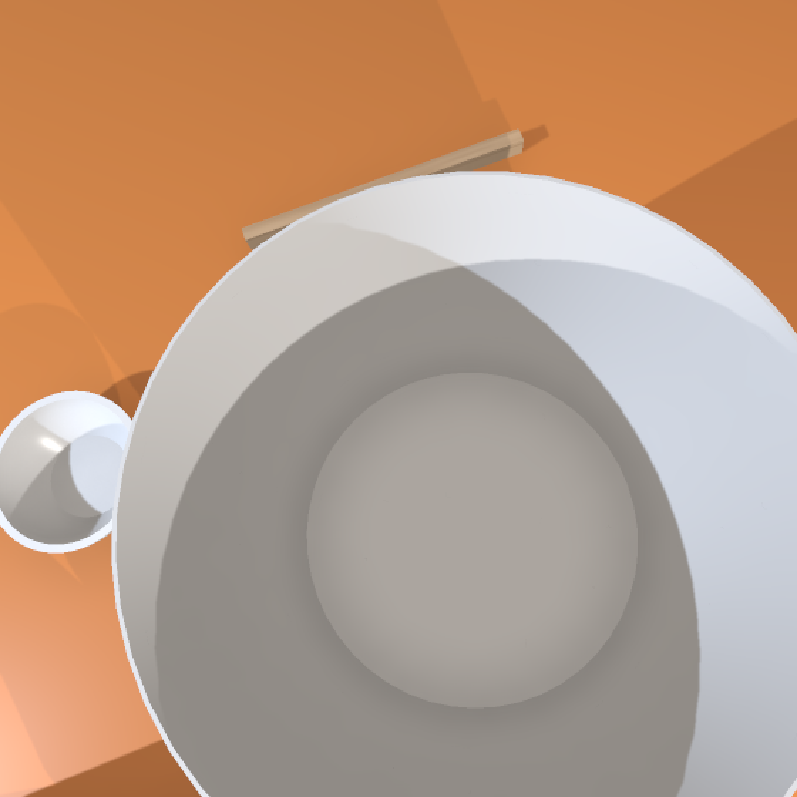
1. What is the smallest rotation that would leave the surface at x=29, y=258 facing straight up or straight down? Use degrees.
0
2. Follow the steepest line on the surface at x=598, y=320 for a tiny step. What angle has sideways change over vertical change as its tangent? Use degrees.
8
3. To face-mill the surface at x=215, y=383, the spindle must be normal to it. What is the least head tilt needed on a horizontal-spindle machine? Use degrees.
3
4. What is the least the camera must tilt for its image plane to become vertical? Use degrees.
75
